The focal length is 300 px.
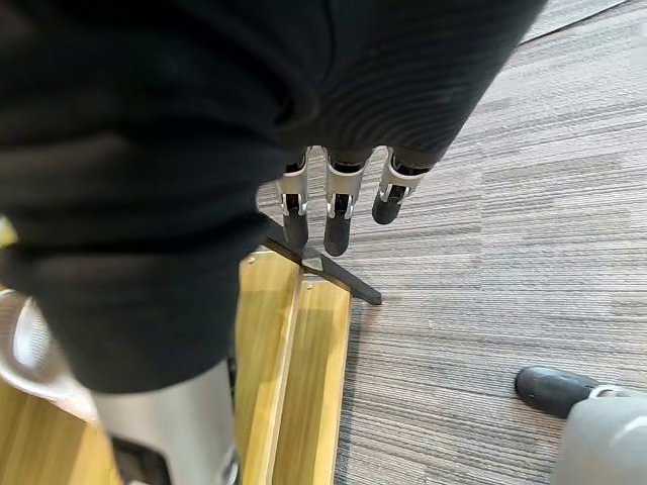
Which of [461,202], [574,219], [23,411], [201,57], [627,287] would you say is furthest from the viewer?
[461,202]

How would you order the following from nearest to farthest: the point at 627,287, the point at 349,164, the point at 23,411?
the point at 349,164
the point at 23,411
the point at 627,287

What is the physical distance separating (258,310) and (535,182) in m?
0.517

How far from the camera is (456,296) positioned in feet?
1.778

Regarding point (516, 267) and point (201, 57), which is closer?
point (201, 57)

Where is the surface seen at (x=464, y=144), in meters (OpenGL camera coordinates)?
(0.302, 0.223, -0.619)

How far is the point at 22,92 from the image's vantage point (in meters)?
0.035

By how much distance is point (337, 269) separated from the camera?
48.2cm

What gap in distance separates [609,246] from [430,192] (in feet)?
0.962

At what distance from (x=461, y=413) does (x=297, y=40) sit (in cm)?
57.8

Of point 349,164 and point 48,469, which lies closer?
point 349,164

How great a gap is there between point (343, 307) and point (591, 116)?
539mm

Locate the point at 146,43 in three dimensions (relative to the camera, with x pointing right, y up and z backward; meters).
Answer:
(-0.020, 0.025, -0.035)

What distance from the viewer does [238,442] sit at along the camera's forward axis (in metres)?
0.372

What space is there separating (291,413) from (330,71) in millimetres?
556

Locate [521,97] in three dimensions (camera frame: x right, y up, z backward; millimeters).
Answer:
(398, 305, -588)

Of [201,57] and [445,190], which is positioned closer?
[201,57]

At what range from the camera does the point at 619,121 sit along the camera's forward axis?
49.0 centimetres

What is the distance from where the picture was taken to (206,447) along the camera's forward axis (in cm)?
6.0

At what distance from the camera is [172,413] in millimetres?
54

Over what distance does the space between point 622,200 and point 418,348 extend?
15.37 inches

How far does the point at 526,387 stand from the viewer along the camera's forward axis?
44.6cm

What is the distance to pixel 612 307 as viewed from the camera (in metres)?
0.428
